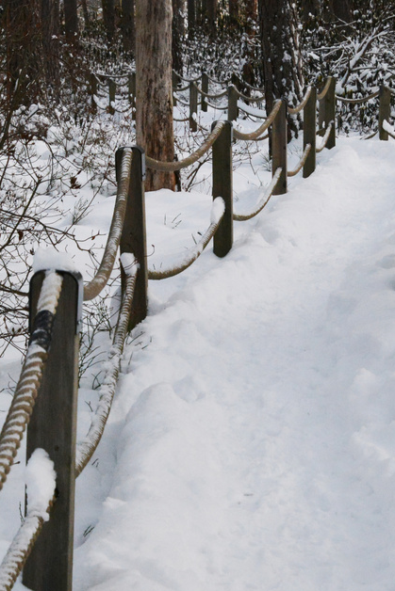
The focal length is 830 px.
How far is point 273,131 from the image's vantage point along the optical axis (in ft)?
25.4

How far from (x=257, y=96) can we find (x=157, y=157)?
8.26 metres

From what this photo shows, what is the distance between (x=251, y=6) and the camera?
61.1 feet

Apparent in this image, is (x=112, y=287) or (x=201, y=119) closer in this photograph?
(x=112, y=287)

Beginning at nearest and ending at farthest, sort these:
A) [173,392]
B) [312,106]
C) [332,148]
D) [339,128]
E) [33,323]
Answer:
[33,323]
[173,392]
[312,106]
[332,148]
[339,128]

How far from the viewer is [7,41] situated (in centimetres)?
485

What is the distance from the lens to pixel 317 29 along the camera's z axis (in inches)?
623

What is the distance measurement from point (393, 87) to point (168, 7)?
824cm

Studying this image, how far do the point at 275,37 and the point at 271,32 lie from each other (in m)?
0.07

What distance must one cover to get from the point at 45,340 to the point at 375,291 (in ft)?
10.7

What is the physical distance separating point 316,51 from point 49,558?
46.0 ft

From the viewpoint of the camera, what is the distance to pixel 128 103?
16.6 m

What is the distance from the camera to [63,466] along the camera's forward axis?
244cm

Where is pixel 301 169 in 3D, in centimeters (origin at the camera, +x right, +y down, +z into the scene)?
(117, -141, 932)

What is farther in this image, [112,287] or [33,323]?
[112,287]

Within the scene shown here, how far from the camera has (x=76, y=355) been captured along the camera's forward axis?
2.43 metres

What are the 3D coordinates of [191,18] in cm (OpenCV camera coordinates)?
(-18, -937, 2828)

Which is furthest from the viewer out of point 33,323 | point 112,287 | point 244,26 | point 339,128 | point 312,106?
point 244,26

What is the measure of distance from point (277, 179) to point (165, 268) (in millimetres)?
2579

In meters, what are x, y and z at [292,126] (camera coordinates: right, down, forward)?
(1.18, -2.10, 10.31)

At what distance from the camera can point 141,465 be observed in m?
3.25

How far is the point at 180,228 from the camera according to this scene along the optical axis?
6.67 meters

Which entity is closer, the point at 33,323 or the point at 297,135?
the point at 33,323
